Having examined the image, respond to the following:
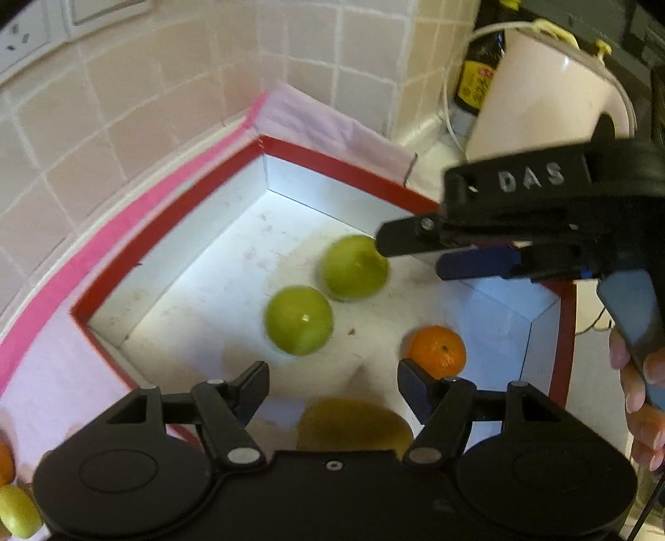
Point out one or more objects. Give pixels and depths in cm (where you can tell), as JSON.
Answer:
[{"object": "orange", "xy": [436, 349], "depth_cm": 19.7}, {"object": "red-rimmed white box", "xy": [332, 164], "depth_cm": 24.4}, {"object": "white kettle", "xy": [548, 91], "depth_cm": 23.4}, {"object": "blurred olive-brown fruit", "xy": [353, 424]}, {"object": "green fruit", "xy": [16, 516]}]

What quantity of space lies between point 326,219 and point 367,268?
101 millimetres

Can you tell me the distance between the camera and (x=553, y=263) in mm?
141

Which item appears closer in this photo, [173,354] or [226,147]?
[173,354]

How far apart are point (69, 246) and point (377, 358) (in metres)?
0.317

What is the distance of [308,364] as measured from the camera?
0.709 ft

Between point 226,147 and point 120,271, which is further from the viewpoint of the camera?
point 226,147

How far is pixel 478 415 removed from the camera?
3.60 inches

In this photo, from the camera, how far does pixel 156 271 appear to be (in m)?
0.216

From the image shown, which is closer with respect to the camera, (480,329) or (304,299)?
(304,299)

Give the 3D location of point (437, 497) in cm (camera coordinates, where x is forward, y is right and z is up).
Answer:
(4.6, 1.9, -3.8)

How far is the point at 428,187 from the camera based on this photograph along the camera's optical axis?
316mm

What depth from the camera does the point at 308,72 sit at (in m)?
0.304

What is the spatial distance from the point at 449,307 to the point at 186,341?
214 mm

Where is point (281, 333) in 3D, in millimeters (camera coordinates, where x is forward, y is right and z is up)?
(190, -34, -27)

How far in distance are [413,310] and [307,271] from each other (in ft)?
0.303

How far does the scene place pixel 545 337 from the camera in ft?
0.692

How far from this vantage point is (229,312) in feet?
0.763
